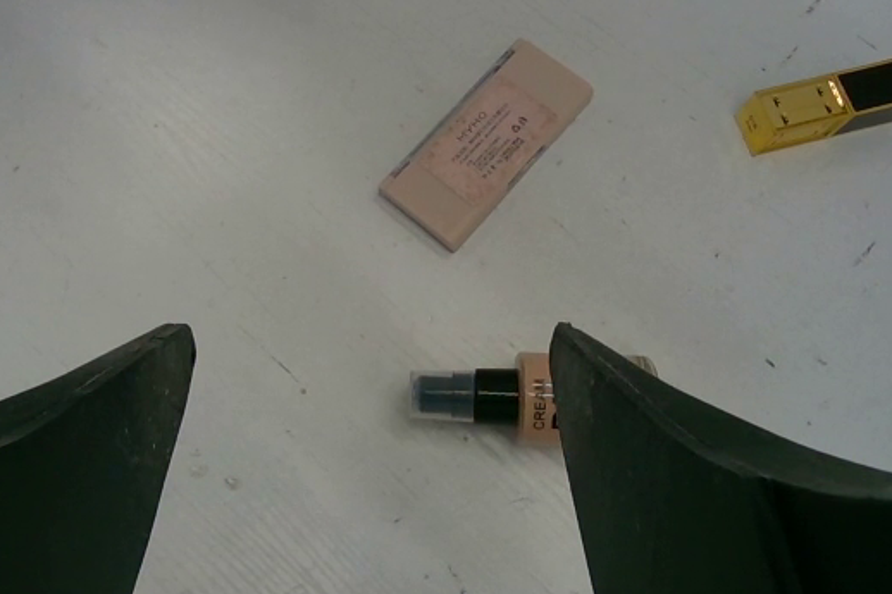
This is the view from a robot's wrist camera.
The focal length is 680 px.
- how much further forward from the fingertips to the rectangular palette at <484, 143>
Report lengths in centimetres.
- Around 16.1 cm
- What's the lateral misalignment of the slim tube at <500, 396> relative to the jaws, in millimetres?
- Right: 45 mm
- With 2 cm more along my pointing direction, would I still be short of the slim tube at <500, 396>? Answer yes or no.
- Yes
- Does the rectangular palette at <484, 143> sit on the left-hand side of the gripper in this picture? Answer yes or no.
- No
